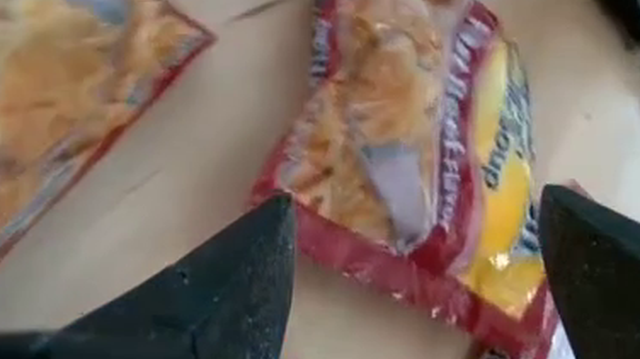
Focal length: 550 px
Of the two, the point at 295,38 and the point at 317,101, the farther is the point at 295,38.
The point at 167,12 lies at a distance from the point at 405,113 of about 7.8cm.
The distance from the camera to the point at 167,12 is 15.8cm.
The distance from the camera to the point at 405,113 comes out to 17.4cm.
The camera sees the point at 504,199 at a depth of 19.0cm.
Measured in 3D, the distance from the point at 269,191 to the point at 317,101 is 3.6cm.
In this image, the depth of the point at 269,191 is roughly 15.3cm.
